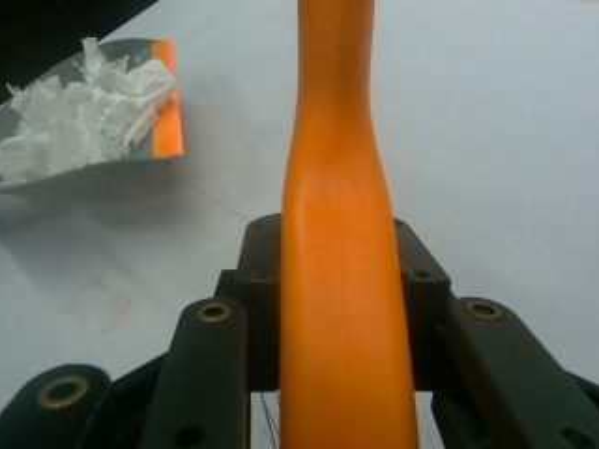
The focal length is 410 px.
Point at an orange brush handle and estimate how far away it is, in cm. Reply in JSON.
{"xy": [347, 405], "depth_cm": 6.4}
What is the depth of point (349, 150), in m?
0.091
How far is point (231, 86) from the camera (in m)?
0.374
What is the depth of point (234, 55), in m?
0.407
